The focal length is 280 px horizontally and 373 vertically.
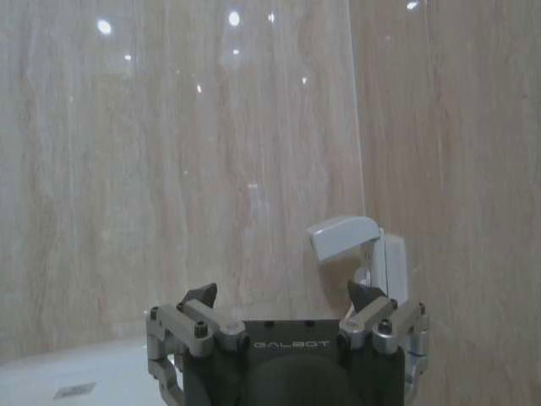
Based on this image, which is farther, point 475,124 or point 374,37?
point 374,37

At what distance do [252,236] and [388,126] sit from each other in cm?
31.1

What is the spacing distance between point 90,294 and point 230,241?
29.5 centimetres

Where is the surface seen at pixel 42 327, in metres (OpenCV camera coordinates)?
(-0.465, 0.187, 0.540)

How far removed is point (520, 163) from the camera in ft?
0.81

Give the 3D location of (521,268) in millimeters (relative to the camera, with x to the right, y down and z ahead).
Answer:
(232, 45, 251)

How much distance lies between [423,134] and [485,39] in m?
0.12

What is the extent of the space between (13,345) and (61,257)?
15.3 cm

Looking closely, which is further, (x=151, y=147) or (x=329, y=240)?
(x=151, y=147)

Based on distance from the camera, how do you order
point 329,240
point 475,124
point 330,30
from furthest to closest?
1. point 330,30
2. point 329,240
3. point 475,124

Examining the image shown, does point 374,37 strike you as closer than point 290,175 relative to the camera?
Yes

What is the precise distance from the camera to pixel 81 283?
551 mm

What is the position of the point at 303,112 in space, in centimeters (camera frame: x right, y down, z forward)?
(6.7, -15.8, 61.9)

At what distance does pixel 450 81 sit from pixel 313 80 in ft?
1.12

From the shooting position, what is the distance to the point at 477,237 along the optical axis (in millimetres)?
301

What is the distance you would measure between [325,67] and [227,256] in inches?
15.50

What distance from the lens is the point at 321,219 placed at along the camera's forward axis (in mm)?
600

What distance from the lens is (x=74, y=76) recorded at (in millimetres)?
596

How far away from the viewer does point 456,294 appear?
33.8 centimetres

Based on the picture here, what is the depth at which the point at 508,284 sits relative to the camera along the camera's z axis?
0.27 meters

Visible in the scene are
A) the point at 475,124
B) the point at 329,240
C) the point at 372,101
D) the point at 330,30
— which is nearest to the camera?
the point at 475,124

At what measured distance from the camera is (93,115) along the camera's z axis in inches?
23.13

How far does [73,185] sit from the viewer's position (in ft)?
1.87
